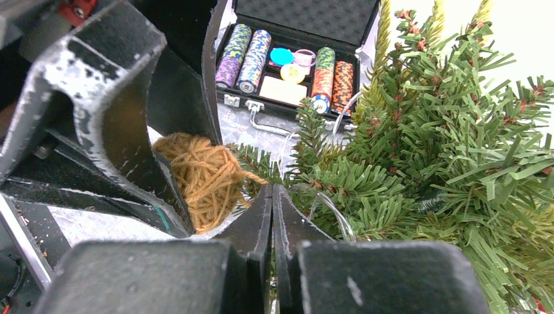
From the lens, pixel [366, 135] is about 14 centimeters away.
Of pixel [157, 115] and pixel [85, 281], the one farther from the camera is pixel [157, 115].
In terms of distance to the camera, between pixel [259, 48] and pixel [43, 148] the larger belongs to pixel [259, 48].
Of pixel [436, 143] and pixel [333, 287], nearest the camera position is pixel [333, 287].
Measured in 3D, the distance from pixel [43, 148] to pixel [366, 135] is 13 centimeters.
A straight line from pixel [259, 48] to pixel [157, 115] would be 48 centimeters long.
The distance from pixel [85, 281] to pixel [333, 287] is 3 centimeters.
